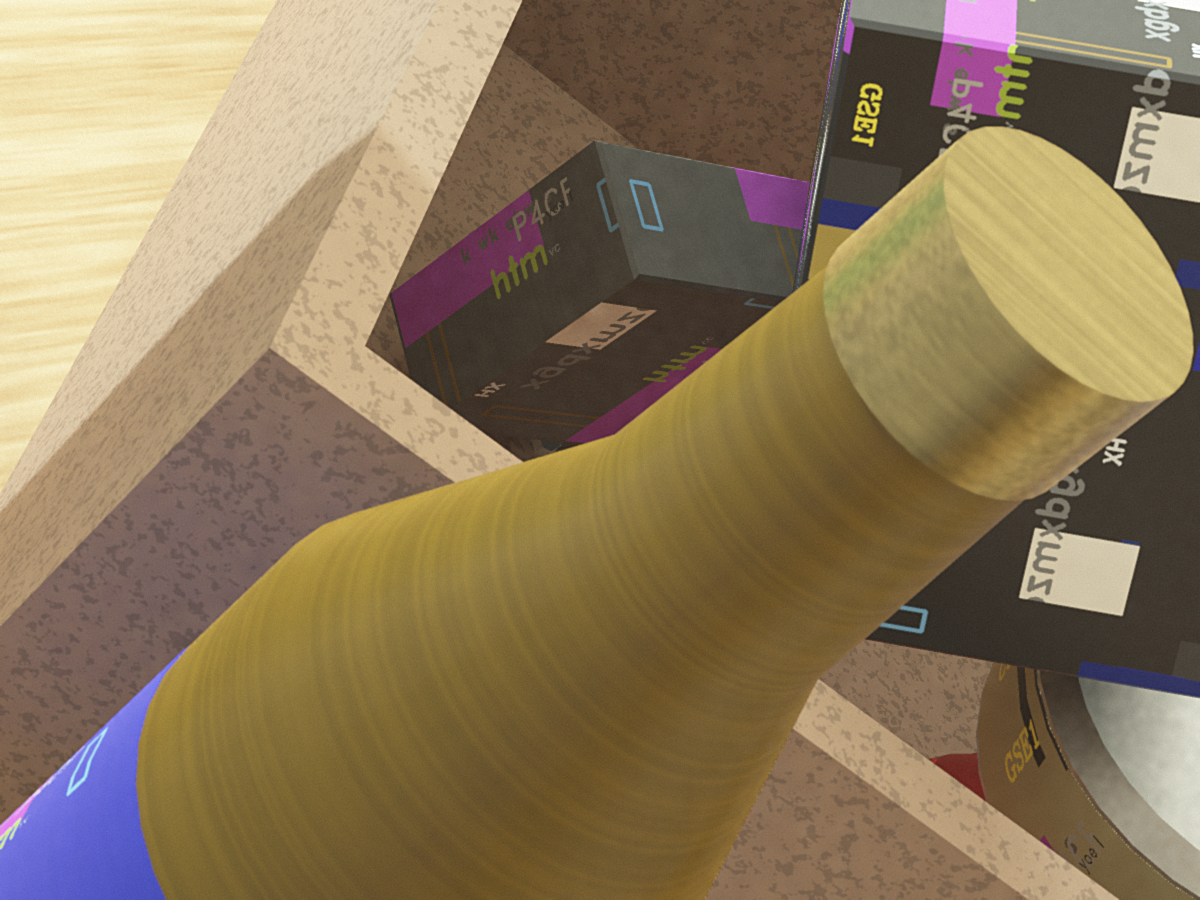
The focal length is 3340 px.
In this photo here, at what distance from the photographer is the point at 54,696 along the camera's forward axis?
0.448m

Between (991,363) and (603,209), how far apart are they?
25.6 centimetres

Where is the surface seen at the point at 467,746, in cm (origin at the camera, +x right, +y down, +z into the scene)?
(-1.3, 2.9, 33.0)

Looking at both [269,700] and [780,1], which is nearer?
[269,700]

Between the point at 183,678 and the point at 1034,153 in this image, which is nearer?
the point at 1034,153

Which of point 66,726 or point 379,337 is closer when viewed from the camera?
point 66,726

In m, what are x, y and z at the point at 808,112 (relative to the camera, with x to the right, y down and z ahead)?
(0.041, -0.067, 0.664)

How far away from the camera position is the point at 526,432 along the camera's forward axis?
58.8 centimetres

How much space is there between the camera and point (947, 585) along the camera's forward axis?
0.459 meters

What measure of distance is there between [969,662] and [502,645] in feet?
1.099

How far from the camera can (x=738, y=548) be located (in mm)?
314

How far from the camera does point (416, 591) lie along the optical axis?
0.336 metres

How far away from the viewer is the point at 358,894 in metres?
0.335

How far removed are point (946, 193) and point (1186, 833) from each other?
208mm

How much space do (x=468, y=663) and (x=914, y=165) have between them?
0.415ft

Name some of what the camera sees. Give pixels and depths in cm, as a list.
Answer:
- box (599, 291): 54.5 cm

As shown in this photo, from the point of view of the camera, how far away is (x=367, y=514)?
1.170ft

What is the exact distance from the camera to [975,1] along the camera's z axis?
430 mm
